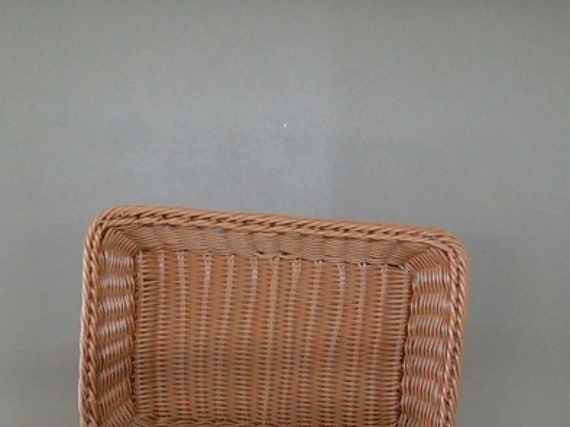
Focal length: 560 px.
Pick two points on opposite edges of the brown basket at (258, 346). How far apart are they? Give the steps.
Real span ~ 33.7 cm
Edges: (82, 335), (458, 361)
Span in the image = sqrt((458 - 82)**2 + (361 - 335)**2) = 377 px
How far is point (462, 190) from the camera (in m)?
0.554
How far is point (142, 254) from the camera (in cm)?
55.3
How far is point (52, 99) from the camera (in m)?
0.540
